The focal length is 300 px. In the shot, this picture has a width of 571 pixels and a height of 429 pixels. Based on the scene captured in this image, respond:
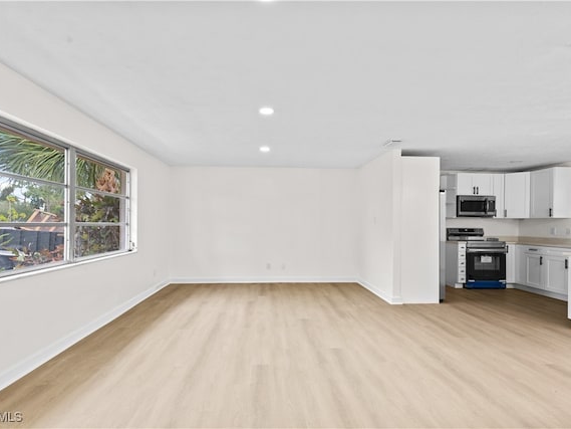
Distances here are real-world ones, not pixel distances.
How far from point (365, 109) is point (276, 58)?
1328mm

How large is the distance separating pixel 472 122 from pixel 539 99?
681mm

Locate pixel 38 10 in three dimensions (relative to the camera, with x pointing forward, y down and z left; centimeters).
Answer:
(165, -114, 139)

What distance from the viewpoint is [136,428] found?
1.86 m

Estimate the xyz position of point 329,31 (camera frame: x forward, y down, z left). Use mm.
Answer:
(1864, -1115, -267)

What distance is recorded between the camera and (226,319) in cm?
400

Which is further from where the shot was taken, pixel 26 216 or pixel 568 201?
pixel 568 201

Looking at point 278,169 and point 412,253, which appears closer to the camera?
point 412,253

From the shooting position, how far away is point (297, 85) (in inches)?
102

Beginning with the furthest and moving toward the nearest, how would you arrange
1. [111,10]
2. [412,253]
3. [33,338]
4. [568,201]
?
[568,201], [412,253], [33,338], [111,10]

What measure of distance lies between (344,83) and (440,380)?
259 cm

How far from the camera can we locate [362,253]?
6.39 meters

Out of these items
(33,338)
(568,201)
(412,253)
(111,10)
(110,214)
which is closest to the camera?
(111,10)

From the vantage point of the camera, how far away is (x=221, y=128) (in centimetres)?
375

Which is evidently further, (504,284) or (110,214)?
(504,284)

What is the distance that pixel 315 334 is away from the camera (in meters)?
3.54

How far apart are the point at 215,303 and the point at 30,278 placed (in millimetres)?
2639

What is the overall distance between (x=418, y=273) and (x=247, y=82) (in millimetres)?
4076

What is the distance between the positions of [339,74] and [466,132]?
2451 mm

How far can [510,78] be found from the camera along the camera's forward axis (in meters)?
2.52

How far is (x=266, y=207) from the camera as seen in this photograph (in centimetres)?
656

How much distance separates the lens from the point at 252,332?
3.58 meters

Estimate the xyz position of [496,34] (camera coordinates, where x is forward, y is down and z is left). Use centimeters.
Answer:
(192, -111, -130)
